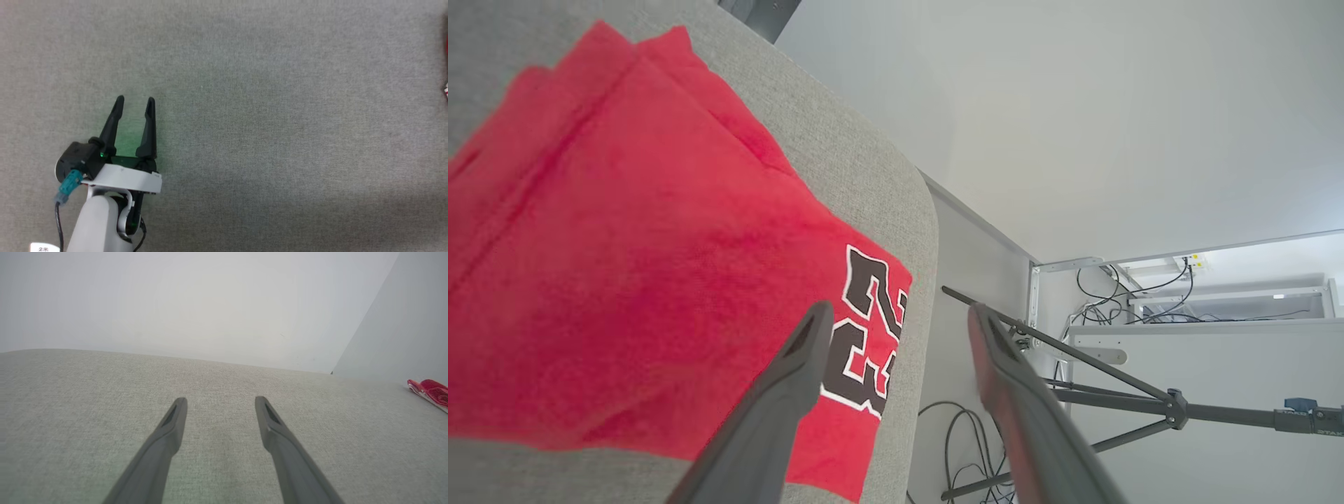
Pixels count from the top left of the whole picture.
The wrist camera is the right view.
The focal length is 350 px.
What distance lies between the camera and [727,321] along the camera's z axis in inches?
7.32

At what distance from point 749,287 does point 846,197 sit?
107 millimetres

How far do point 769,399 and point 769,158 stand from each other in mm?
182

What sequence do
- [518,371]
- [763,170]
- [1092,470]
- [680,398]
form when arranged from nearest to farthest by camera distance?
[1092,470]
[518,371]
[680,398]
[763,170]

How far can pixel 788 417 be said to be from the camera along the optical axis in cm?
7.3

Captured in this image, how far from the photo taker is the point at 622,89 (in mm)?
170

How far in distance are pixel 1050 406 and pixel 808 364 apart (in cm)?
5.4

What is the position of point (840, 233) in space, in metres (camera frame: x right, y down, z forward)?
(-0.038, -0.012, 0.242)

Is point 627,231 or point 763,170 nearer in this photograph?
point 627,231

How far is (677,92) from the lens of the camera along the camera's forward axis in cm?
18.8

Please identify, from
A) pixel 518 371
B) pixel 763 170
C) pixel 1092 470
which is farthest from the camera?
pixel 763 170

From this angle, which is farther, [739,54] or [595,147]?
[739,54]

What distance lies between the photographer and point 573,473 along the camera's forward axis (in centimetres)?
13.6

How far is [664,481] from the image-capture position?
157 millimetres

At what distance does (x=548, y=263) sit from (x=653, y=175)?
59mm

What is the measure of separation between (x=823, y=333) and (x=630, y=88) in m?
0.18

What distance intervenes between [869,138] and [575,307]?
231 millimetres

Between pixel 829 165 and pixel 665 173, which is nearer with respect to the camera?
pixel 665 173

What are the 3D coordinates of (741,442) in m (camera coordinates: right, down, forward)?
(-0.029, 0.036, 0.063)

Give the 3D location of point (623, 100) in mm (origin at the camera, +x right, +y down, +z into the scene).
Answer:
(-137, -76, 169)

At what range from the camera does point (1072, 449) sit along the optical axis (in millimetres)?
60

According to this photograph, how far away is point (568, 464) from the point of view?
0.444ft

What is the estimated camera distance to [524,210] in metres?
0.14
